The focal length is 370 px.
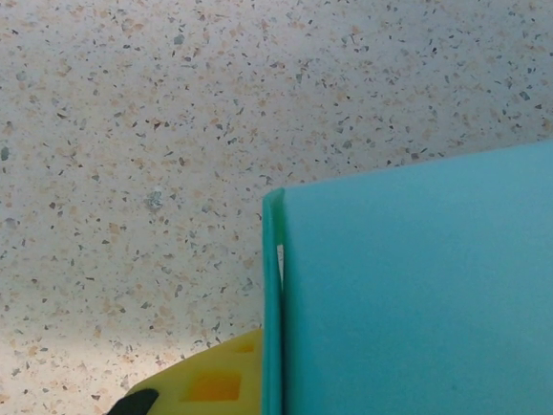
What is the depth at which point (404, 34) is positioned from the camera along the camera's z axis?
0.542ft

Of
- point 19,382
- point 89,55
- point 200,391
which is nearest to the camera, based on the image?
point 200,391

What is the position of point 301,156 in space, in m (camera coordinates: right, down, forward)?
(0.010, -0.021, 0.155)

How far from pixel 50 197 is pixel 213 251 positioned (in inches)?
2.73

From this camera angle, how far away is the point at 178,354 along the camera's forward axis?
0.142m

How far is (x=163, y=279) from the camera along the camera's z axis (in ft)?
0.479

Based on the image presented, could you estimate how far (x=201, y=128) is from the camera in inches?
6.15

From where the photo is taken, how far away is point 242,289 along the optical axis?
0.480 feet

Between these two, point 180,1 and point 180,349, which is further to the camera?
point 180,1

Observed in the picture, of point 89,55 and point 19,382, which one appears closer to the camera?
point 19,382

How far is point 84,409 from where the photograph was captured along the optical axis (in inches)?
5.42

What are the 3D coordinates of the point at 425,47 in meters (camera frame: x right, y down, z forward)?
(0.067, -0.071, 0.165)

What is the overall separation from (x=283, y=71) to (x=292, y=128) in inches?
1.03

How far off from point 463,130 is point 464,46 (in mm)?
40

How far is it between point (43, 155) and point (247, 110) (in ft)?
0.280

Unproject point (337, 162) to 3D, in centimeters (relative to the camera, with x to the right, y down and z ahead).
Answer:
(2.6, -1.9, 15.5)

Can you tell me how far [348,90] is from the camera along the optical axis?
0.526ft

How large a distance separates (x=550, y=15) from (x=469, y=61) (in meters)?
0.047

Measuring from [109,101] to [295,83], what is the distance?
0.258 feet

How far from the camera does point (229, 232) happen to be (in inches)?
5.89

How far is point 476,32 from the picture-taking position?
16.7 cm

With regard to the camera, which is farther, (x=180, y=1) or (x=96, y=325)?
(x=180, y=1)

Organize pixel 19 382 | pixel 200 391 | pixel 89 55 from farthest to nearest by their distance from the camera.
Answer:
1. pixel 89 55
2. pixel 19 382
3. pixel 200 391
